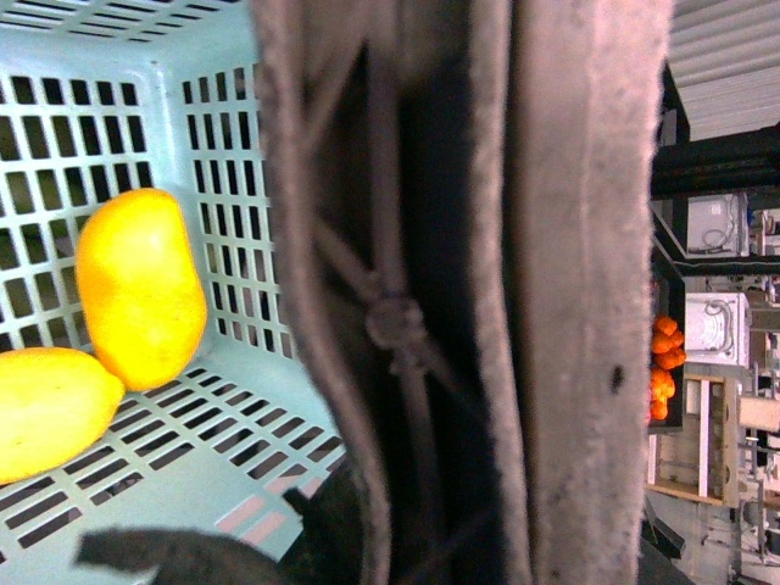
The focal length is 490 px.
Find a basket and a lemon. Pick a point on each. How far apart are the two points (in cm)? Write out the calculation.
Basket: at (126, 94), depth ≈ 27.9 cm
Lemon: at (141, 295), depth ≈ 25.0 cm
Difference across the image ≈ 11.9 cm
Depth difference = 27.9 - 25.0 = 2.9 cm
Distance = √(difference across the image² + depth difference²) = √(11.9² + 2.9²) = 12.2 cm
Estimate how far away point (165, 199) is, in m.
0.277
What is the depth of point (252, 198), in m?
0.288
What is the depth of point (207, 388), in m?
0.312
